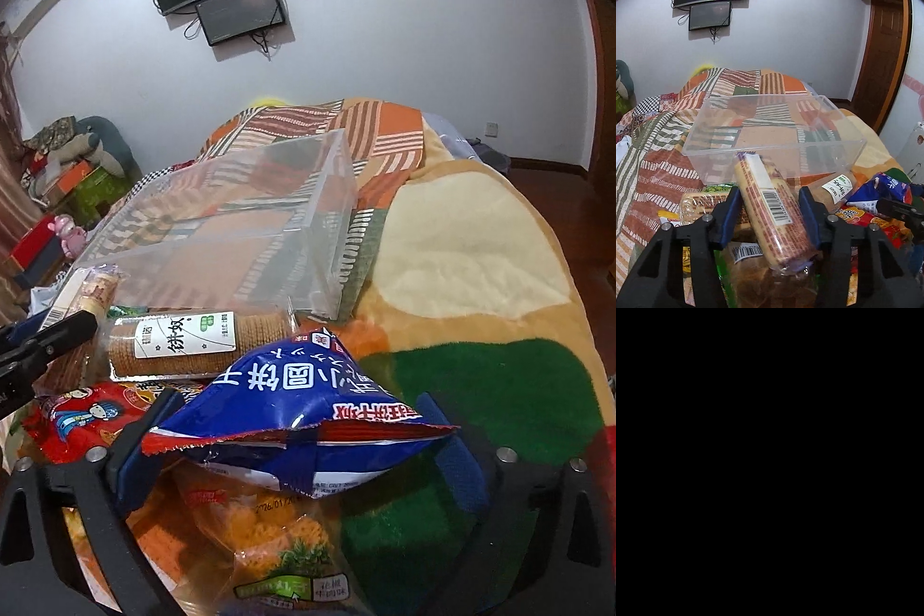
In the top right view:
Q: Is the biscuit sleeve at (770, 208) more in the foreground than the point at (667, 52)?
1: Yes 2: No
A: 1
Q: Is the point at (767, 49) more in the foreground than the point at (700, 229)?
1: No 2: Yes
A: 1
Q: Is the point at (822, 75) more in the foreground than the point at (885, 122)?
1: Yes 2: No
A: 2
